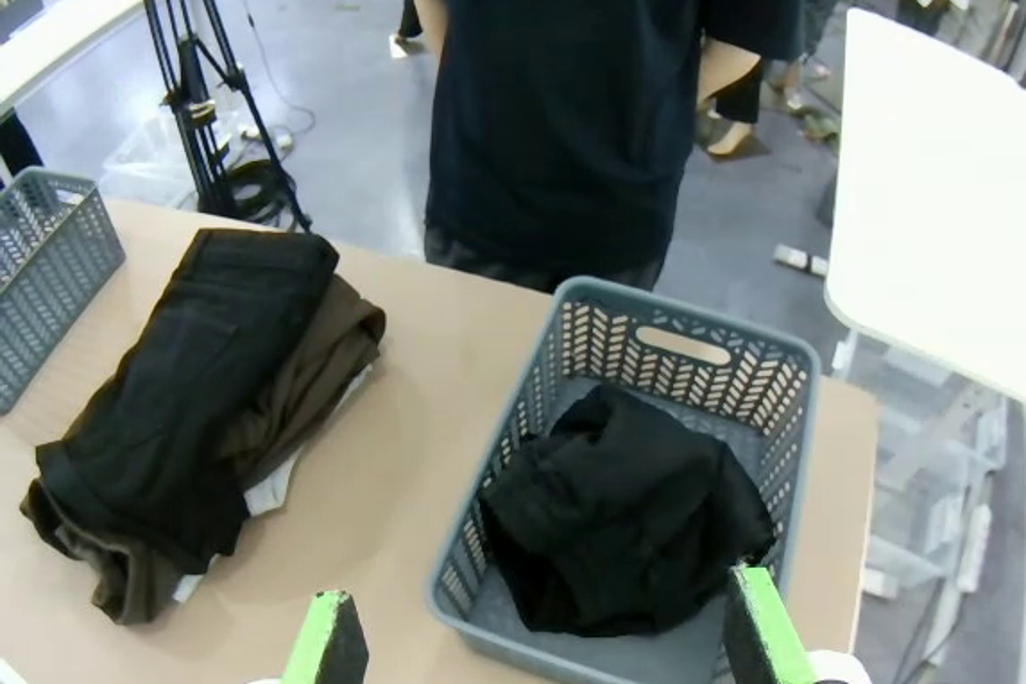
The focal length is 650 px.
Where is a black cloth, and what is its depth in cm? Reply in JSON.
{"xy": [618, 516], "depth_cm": 42.6}
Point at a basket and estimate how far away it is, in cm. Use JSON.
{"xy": [61, 251], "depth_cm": 58.4}
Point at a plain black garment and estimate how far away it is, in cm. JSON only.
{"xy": [136, 471], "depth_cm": 44.6}
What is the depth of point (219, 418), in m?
0.463
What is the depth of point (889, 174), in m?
0.885
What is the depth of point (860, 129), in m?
0.951
